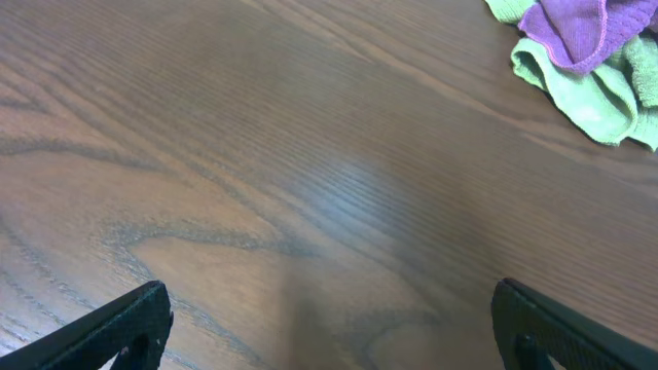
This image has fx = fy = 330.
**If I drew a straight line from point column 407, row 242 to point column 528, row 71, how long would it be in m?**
0.228

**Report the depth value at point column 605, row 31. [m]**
0.279

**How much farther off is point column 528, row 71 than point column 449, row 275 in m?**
0.109

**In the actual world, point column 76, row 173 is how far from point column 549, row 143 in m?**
0.353

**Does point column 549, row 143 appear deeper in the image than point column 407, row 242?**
yes

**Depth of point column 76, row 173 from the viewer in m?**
0.194

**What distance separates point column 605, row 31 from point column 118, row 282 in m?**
0.402

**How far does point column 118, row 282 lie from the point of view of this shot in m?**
0.171

